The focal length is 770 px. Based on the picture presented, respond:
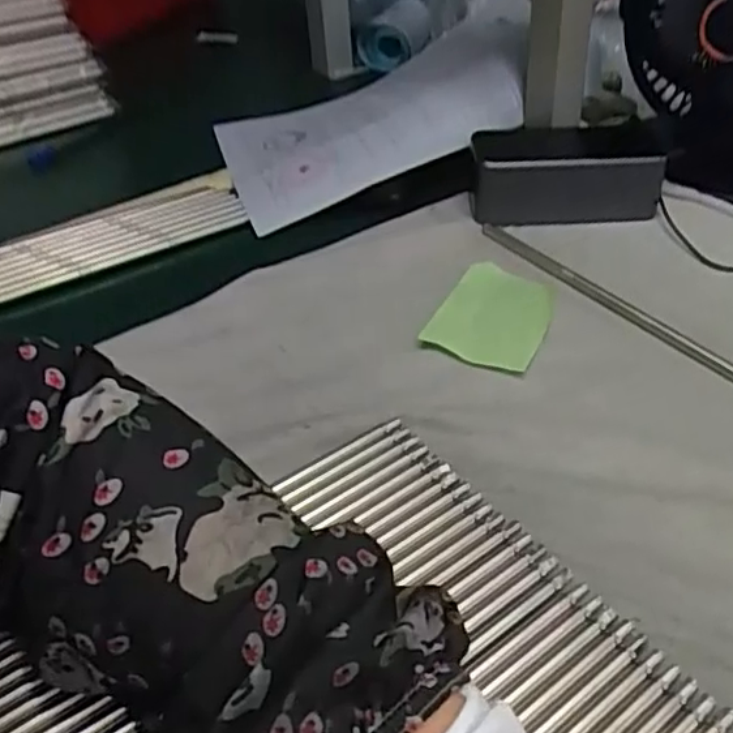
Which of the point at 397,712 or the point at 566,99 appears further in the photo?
the point at 566,99

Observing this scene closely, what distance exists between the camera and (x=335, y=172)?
1.866ft

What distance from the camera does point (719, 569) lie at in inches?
12.63

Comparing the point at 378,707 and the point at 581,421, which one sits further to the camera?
the point at 581,421

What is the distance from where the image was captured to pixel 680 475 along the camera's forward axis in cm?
36.2

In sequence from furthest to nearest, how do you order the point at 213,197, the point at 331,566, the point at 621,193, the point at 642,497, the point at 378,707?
1. the point at 213,197
2. the point at 621,193
3. the point at 642,497
4. the point at 331,566
5. the point at 378,707

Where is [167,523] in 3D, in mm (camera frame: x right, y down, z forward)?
(-60, 48, 238)

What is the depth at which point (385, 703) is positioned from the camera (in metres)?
0.212

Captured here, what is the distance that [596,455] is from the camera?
37.4cm

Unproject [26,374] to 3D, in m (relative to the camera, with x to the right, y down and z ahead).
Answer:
(-0.107, 0.003, 0.254)

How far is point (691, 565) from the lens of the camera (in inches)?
12.70

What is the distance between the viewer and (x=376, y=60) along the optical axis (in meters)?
0.850

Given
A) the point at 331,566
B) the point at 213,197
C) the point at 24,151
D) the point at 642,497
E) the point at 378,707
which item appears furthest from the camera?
the point at 24,151

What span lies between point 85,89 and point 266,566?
64.6 cm

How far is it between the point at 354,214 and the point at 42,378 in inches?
13.65

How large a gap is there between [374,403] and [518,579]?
130 mm

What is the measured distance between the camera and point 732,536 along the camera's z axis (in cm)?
33.4

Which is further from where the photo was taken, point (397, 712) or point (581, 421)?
point (581, 421)

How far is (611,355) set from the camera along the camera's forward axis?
0.425 meters

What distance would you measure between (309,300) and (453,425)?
0.144m

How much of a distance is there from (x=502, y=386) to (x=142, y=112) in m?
0.520

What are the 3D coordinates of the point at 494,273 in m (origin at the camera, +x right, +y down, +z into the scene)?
(0.084, -0.060, 0.501)

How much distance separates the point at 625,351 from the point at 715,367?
5.0cm
